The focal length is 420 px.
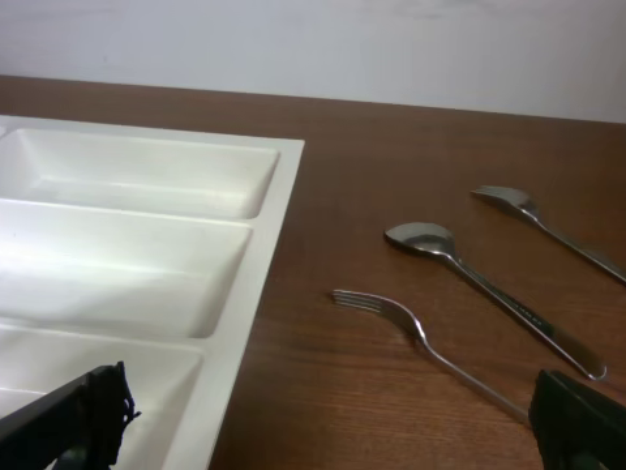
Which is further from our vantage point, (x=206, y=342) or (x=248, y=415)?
(x=248, y=415)

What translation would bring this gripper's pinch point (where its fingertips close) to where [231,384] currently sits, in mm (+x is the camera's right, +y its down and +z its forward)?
(-42, 37, 110)

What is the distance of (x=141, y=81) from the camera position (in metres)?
0.604

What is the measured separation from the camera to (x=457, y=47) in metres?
0.530

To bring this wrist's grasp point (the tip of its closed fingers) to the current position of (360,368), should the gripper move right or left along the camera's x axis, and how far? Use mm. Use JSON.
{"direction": "right", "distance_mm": 28}

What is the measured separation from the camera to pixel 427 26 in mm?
519

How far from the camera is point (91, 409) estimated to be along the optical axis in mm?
82

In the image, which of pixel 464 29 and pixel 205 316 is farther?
pixel 464 29

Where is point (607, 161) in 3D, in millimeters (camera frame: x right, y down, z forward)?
(344, -86, 479)

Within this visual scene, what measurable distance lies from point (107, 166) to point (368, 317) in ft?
0.907

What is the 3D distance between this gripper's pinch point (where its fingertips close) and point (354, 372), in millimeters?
180

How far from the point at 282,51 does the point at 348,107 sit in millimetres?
114

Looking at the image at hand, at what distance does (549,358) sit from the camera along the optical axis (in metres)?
0.274

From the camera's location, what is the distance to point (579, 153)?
1.612ft

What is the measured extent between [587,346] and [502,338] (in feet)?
0.188

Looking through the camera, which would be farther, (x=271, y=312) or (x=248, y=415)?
(x=271, y=312)

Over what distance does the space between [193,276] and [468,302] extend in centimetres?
20.7

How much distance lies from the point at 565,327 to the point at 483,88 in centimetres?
37.4

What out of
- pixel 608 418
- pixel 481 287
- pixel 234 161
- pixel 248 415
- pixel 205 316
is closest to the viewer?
pixel 608 418

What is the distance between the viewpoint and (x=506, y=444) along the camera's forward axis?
9.14 inches

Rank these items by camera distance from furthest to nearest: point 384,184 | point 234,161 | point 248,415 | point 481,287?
point 384,184 > point 234,161 > point 481,287 > point 248,415

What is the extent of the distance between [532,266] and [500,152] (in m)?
0.195

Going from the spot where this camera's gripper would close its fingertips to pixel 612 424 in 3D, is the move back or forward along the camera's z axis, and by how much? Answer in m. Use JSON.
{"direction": "back", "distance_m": 0.028}

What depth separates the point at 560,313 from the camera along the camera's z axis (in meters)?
0.303

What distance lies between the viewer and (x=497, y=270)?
33.7cm

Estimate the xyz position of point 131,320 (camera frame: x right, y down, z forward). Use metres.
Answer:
(-0.124, 0.059, 0.294)

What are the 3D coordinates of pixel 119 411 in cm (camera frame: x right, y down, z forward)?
(-4.2, 3.9, 9.3)
